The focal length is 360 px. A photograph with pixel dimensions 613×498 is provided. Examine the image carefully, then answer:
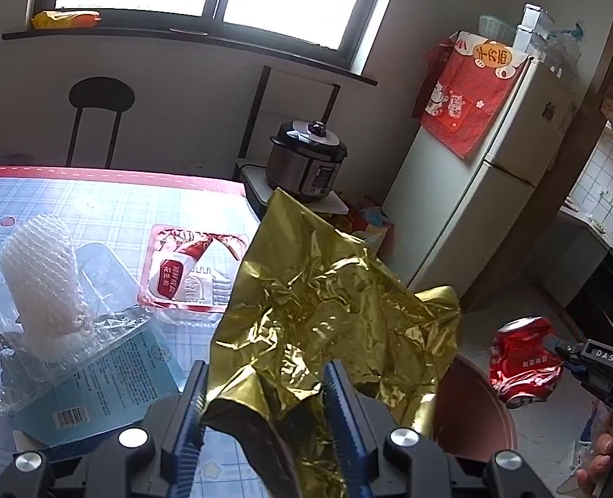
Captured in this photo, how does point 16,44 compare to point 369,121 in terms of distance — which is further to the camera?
point 369,121

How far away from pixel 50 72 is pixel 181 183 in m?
0.936

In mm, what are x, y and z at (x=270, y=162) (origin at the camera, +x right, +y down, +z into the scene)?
(-132, -334, 1343)

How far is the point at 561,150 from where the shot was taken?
139.5 centimetres

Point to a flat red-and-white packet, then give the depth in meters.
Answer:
(192,273), 0.395 meters

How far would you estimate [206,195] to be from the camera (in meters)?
0.602

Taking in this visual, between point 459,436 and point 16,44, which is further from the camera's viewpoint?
point 16,44

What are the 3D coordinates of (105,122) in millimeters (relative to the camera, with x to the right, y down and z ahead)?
(-758, -513, 1165)

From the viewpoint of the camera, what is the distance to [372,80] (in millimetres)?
1529

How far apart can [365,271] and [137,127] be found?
1.408 m

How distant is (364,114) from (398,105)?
0.196 meters

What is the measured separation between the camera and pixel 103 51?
998 millimetres

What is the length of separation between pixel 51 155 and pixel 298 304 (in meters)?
1.481

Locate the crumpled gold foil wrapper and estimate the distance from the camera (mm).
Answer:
[325, 329], 127 mm

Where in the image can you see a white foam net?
(44, 282)

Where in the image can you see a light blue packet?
(105,386)

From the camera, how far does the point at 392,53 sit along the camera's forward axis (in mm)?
1475

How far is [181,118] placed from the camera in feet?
4.334

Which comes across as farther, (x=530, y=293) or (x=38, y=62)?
(x=530, y=293)

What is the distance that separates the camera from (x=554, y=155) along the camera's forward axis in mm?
1390

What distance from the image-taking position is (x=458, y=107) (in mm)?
1402
